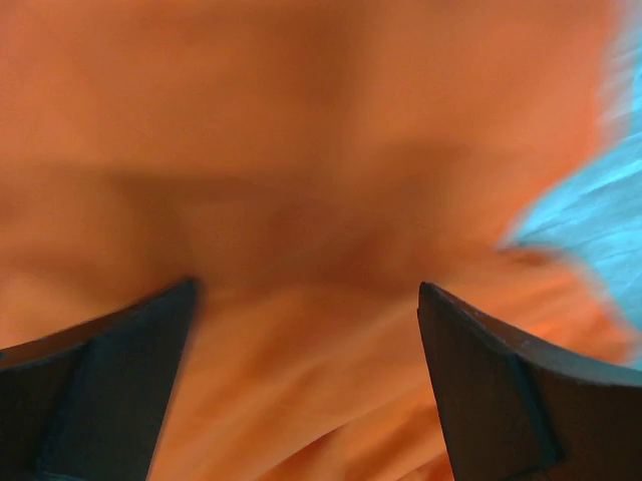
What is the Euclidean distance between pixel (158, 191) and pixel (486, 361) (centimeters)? ~11.1 centimeters
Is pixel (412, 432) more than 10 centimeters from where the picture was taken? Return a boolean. true
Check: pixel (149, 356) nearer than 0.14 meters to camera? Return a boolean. true
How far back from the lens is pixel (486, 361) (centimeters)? ~8.8 centimeters
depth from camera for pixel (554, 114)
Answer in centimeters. ~16.8 centimeters
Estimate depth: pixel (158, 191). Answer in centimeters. ~13.3 centimeters
